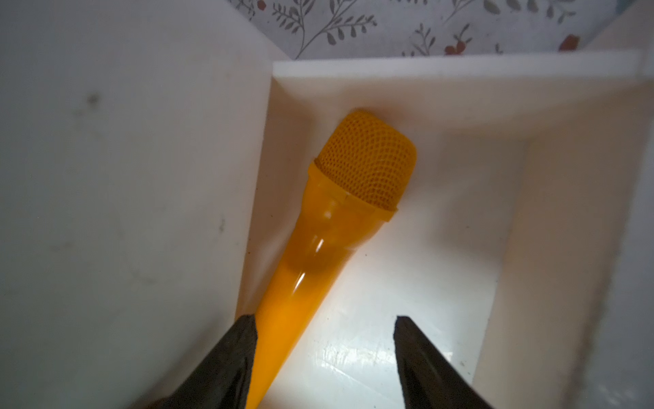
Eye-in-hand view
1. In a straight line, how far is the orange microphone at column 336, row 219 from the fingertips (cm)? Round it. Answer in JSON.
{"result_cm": 4}
